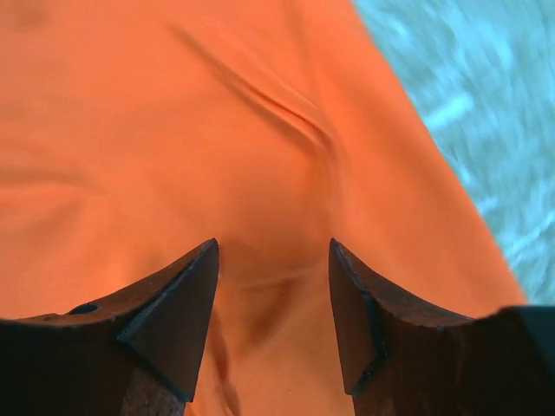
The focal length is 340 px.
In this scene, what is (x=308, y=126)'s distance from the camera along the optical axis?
165 mm

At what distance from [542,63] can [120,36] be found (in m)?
0.22

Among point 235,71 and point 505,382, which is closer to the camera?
point 505,382

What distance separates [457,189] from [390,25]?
0.09m

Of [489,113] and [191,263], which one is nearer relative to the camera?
[191,263]

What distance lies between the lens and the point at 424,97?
0.601 feet

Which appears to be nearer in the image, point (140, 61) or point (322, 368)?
point (140, 61)

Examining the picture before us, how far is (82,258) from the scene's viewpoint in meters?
0.16

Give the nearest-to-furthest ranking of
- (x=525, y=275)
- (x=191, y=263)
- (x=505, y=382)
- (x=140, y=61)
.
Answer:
1. (x=505, y=382)
2. (x=191, y=263)
3. (x=140, y=61)
4. (x=525, y=275)

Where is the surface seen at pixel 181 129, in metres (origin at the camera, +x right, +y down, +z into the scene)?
(-0.047, -0.035, 0.157)

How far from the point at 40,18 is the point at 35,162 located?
0.194ft

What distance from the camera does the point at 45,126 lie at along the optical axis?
5.70 inches

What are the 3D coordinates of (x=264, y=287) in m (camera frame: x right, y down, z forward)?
(-0.010, 0.044, 0.184)

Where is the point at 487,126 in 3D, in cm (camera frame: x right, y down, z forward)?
(11.6, -4.5, 19.3)

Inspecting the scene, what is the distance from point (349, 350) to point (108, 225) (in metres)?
0.12

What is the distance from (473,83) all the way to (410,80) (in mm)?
38

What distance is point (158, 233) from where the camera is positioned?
0.539 ft

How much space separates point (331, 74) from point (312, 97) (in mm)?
14

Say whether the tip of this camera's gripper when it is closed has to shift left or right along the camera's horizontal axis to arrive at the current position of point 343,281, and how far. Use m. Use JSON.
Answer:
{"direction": "right", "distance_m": 0.024}

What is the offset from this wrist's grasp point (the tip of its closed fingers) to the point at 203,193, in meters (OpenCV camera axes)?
(-0.034, -0.025, 0.016)

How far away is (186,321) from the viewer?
0.333ft

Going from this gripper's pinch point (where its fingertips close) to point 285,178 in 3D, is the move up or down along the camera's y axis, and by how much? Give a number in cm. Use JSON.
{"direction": "up", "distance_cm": 3.2}

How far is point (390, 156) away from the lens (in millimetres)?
176

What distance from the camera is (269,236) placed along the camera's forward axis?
17.8cm

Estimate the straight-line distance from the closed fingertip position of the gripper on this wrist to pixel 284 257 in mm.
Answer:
34

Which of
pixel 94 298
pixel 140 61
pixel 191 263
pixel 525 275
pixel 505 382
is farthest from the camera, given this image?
pixel 525 275

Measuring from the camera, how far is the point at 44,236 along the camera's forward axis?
6.14 inches
